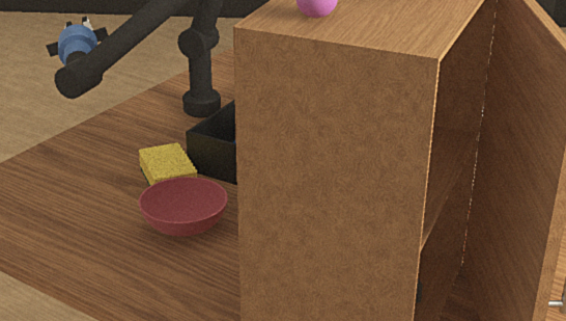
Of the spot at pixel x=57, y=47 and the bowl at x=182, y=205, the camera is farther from the spot at pixel x=57, y=47.
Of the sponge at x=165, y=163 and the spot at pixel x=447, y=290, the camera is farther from the sponge at x=165, y=163.
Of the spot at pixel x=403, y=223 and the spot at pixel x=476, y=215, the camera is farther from the spot at pixel x=476, y=215.
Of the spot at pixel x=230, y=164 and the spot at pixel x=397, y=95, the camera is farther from the spot at pixel x=230, y=164.
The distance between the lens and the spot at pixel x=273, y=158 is 0.865 m.
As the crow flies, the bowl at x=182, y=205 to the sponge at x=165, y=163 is 0.096 m.
